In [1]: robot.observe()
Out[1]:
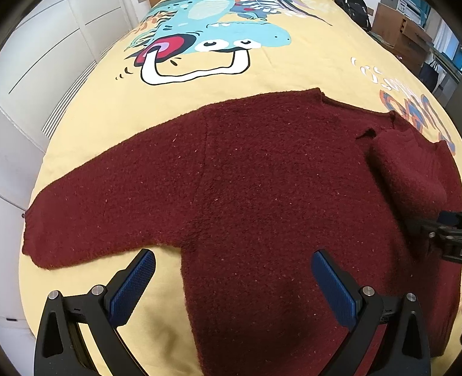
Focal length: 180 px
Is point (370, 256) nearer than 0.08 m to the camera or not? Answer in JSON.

{"answer": false}

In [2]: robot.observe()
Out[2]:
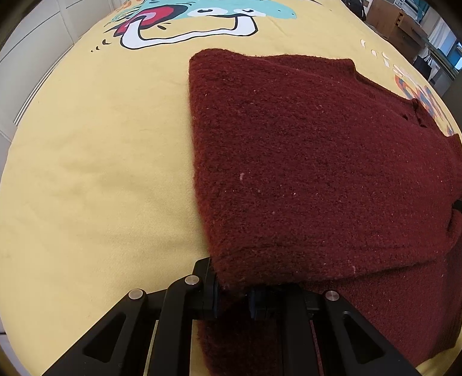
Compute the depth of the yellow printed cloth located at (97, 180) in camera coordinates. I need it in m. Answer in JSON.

{"answer_m": 0.119}

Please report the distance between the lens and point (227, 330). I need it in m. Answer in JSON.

{"answer_m": 0.084}

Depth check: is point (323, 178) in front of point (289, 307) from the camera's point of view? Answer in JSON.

{"answer": false}

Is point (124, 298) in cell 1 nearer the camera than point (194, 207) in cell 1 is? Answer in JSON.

{"answer": true}

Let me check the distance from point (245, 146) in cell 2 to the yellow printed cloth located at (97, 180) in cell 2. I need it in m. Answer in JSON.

{"answer_m": 0.117}

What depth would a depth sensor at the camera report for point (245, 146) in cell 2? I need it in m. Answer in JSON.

{"answer_m": 0.115}

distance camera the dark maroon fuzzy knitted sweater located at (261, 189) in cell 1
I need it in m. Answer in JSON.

{"answer_m": 0.194}

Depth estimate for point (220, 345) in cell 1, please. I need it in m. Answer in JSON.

{"answer_m": 0.135}

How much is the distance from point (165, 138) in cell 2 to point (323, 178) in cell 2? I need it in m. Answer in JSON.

{"answer_m": 0.117}

